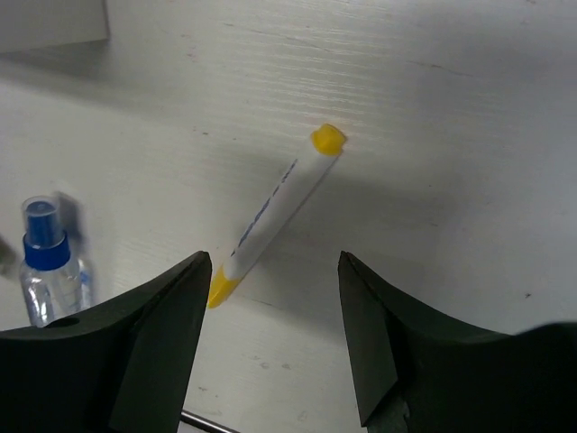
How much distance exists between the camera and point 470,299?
0.155m

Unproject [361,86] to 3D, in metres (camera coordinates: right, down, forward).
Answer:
(0.026, -0.048, 0.124)

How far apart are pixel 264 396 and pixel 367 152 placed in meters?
0.192

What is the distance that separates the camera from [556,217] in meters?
0.126

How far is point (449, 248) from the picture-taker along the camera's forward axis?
0.476 ft

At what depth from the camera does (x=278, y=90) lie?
0.437ft

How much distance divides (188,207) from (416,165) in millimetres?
108

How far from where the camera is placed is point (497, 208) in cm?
13.1

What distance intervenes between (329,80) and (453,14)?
0.140ft

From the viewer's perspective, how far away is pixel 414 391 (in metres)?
0.063

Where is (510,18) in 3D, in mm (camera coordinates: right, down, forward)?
(65, -59, 102)

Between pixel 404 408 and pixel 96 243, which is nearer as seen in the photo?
pixel 404 408

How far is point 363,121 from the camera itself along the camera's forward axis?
13.0 centimetres

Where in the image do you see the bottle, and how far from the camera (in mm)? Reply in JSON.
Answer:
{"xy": [50, 271], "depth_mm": 206}

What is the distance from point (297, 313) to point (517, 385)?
6.17 inches

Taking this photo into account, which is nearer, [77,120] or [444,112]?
[444,112]

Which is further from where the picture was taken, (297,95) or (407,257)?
(407,257)

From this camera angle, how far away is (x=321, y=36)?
11.9 centimetres
